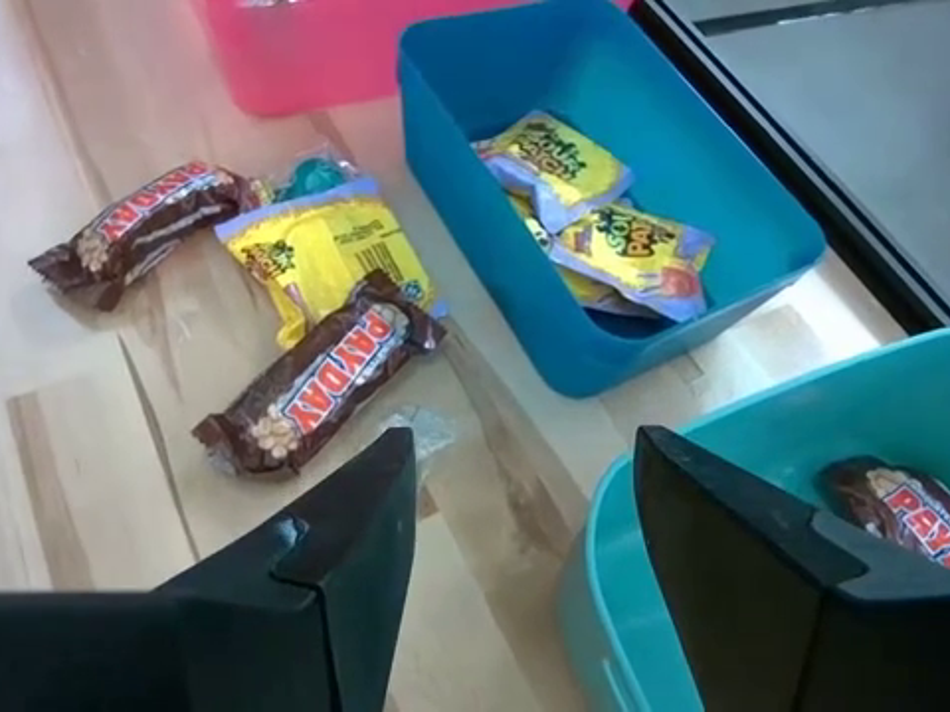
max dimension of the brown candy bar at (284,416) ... 100 millimeters
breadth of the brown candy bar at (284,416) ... 34 millimeters
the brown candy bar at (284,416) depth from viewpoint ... 239 millimeters
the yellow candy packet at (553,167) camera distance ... 333 millimeters
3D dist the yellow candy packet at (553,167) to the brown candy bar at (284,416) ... 187 millimeters
